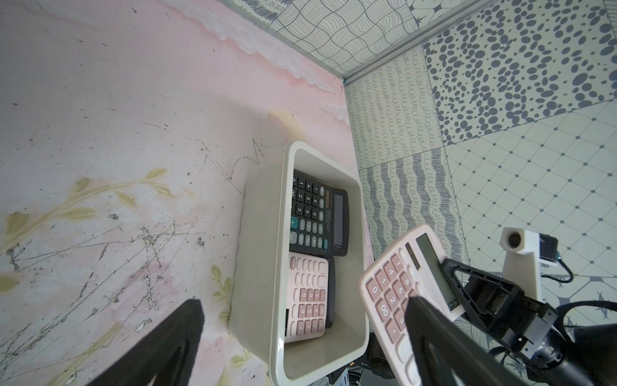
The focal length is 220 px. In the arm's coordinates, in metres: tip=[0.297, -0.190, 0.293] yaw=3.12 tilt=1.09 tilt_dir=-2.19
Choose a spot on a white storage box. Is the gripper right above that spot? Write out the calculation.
White storage box: at (303, 361)
Spot straight below the gripper: (145, 287)
Gap right in the image ≈ 0.169 m
Gap up in the image ≈ -0.086 m
Image right, in the arm's axes = (cos(yaw), sin(yaw)) = (cos(3.12), sin(3.12)) = (-1.000, 0.022)
Image up, in the arm's axes = (-sin(yaw), cos(yaw)) = (-0.022, -1.000)
Move = gap right * image right + gap up * image up = 0.169 * (-1.000, 0.022) + (-0.086) * (-0.022, -1.000) = (-0.167, 0.090) m
Target = tip + move = (0.297, -0.190) + (-0.167, 0.090) = (0.130, -0.100) m
Length of the move = sqrt((-0.167)^2 + 0.090^2) = 0.190 m
Lined up (within 0.02 m)? 0.190 >= 0.02, so no
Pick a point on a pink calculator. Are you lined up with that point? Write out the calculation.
Pink calculator: at (406, 274)
Spot straight below the gripper: (145, 287)
Gap right in the image ≈ 0.204 m
Gap up in the image ≈ 0.013 m
Image right, in the arm's axes = (cos(yaw), sin(yaw)) = (cos(3.12), sin(3.12)) = (-1.000, 0.022)
Image up, in the arm's axes = (-sin(yaw), cos(yaw)) = (-0.022, -1.000)
Move = gap right * image right + gap up * image up = 0.204 * (-1.000, 0.022) + 0.013 * (-0.022, -1.000) = (-0.204, -0.009) m
Target = tip + move = (0.297, -0.190) + (-0.204, -0.009) = (0.093, -0.199) m
Length of the move = sqrt((-0.204)^2 + (-0.009)^2) = 0.204 m
Lined up (within 0.02 m)? 0.204 >= 0.02, so no
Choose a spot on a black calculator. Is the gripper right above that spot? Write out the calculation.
Black calculator: at (320, 205)
Spot straight below the gripper: (145, 287)
Gap right in the image ≈ 0.212 m
Gap up in the image ≈ 0.121 m
Image right, in the arm's axes = (cos(yaw), sin(yaw)) = (cos(3.12), sin(3.12)) = (-1.000, 0.022)
Image up, in the arm's axes = (-sin(yaw), cos(yaw)) = (-0.022, -1.000)
Move = gap right * image right + gap up * image up = 0.212 * (-1.000, 0.022) + 0.121 * (-0.022, -1.000) = (-0.215, -0.116) m
Target = tip + move = (0.297, -0.190) + (-0.215, -0.116) = (0.082, -0.306) m
Length of the move = sqrt((-0.215)^2 + (-0.116)^2) = 0.244 m
Lined up (within 0.02 m)? 0.244 >= 0.02, so no
